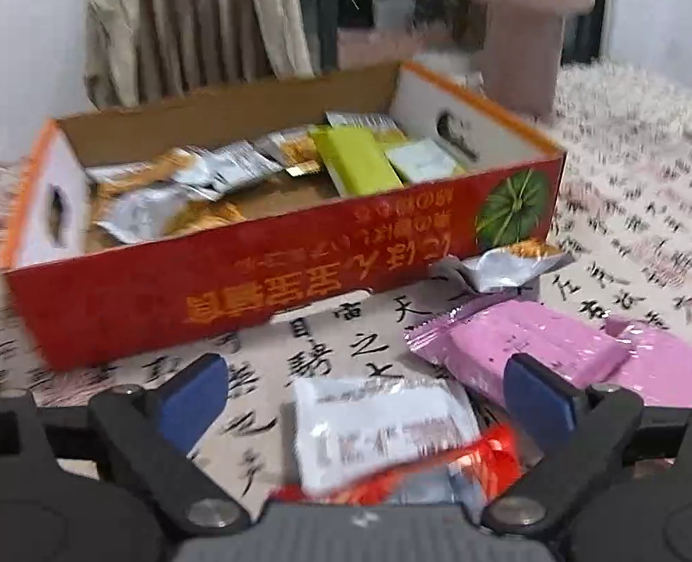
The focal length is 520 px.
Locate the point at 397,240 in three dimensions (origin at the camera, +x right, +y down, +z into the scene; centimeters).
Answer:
(2.8, -2.2, 28.1)

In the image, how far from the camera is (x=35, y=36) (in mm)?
1330

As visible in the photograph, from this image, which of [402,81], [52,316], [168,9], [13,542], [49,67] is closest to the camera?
[13,542]

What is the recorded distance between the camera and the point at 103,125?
388 millimetres

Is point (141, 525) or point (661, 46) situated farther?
point (661, 46)

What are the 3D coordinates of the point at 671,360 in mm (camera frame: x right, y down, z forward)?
(161, 44, 222)

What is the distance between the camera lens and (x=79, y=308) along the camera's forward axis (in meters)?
0.231

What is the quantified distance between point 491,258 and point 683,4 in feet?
9.482

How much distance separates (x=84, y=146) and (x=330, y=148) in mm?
209

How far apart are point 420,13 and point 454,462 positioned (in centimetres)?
389.5

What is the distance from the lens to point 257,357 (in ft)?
0.871

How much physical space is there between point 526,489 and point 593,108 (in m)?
0.613

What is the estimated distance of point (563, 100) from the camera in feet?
1.898

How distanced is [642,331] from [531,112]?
36.7cm

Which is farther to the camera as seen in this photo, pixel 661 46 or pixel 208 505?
pixel 661 46

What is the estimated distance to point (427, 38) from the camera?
11.070ft

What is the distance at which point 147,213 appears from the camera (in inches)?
12.93

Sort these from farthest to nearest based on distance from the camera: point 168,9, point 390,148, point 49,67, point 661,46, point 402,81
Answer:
point 661,46, point 49,67, point 168,9, point 402,81, point 390,148

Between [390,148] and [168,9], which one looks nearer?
[390,148]

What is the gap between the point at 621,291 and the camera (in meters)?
0.298

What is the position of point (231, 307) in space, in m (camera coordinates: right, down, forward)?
(-0.059, 0.014, 0.266)

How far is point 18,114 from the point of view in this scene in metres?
1.431
